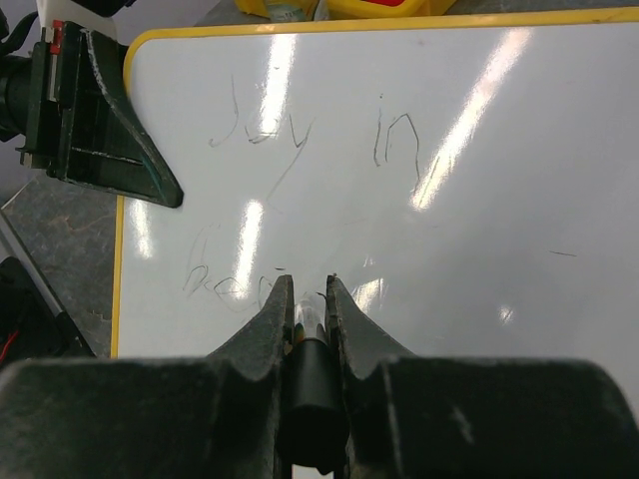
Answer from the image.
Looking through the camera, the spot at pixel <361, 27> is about 0.203 meters away.
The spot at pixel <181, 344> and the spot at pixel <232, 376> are 0.260 meters apart.
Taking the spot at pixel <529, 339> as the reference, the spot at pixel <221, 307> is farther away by 0.082 meters.
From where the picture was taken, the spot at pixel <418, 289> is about 0.202 meters away.
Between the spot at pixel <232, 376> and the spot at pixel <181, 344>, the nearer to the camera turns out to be the spot at pixel <232, 376>.
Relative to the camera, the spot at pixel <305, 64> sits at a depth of 0.221 meters.
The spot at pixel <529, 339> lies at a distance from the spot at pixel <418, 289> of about 0.055 meters.
